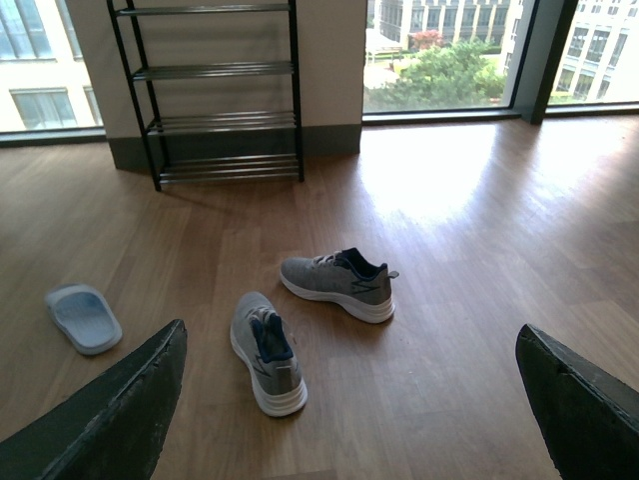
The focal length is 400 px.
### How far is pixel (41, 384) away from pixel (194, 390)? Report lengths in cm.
~26.8 centimeters

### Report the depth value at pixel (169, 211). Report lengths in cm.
~118.8 centimeters

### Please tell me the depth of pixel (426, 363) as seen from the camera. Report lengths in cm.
~71.7 centimeters

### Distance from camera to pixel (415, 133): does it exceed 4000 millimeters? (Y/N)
N

